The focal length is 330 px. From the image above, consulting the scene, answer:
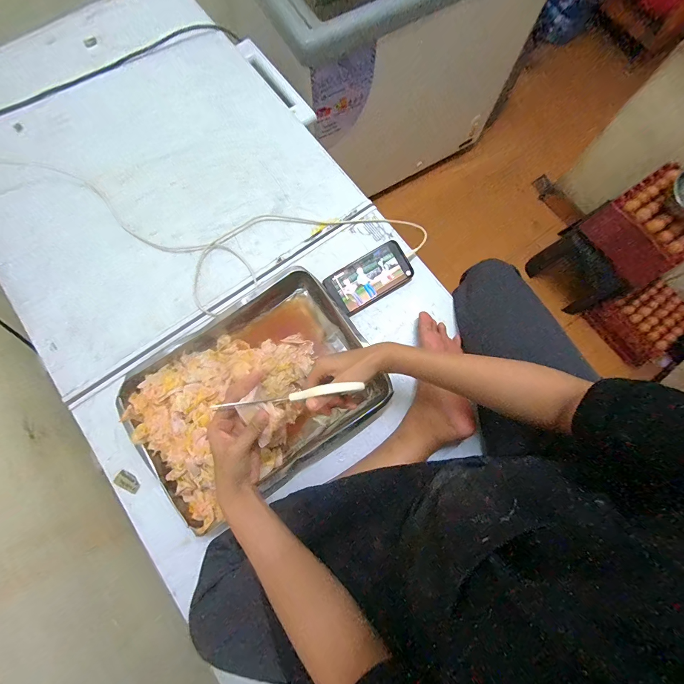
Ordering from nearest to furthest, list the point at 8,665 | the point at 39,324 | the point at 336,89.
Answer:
the point at 8,665
the point at 39,324
the point at 336,89

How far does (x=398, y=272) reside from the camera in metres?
0.625

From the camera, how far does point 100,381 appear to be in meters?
0.588

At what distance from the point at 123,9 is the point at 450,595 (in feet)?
4.346

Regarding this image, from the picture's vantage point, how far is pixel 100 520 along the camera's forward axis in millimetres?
592

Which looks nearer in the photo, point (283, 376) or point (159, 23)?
point (283, 376)

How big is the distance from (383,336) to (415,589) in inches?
14.65

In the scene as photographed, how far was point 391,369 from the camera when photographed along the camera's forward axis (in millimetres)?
449

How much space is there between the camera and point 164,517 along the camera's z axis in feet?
1.771

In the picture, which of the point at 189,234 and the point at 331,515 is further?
the point at 189,234

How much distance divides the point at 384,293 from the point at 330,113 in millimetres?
785

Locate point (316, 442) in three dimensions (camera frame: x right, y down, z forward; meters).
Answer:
(-0.042, 0.165, 0.546)

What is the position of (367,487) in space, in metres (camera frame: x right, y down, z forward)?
(0.036, 0.205, 0.467)

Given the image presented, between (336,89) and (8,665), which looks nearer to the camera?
(8,665)

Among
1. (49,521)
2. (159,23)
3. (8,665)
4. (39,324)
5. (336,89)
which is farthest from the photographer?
(336,89)

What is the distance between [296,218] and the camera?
662 mm

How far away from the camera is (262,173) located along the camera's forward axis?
2.302 ft

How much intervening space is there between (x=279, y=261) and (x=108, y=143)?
46.1 cm

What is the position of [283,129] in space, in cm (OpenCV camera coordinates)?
(-12.7, -46.5, 72.6)

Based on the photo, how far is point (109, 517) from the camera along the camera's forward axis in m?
0.612

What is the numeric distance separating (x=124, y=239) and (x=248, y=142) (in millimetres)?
329

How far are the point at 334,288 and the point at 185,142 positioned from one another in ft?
1.578

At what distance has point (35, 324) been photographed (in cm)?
60.9
